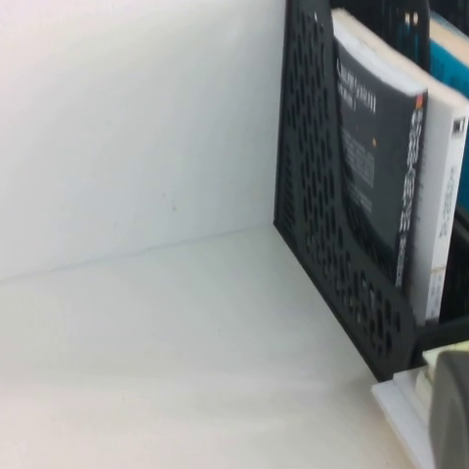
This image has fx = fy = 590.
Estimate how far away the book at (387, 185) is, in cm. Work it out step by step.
Real span ≈ 16.7 cm
Opposite edges: (380, 55), (393, 283)
Span in pixels = √((393 - 380)² + (283 - 55)²) = 228 px
Depth = focal length · real span / span in pixels = 590 · 16.7 / 228 = 43.2 cm
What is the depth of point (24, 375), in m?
0.507
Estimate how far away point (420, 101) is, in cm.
36.4
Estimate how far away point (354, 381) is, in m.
0.507
